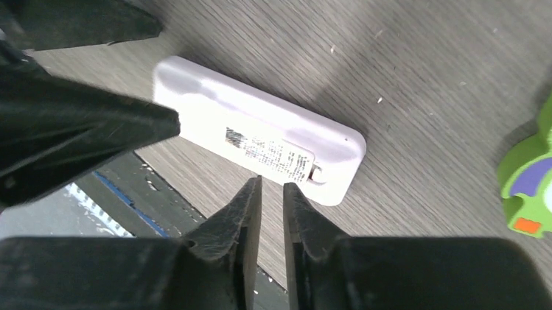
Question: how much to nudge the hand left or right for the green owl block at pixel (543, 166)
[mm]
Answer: 110 mm right

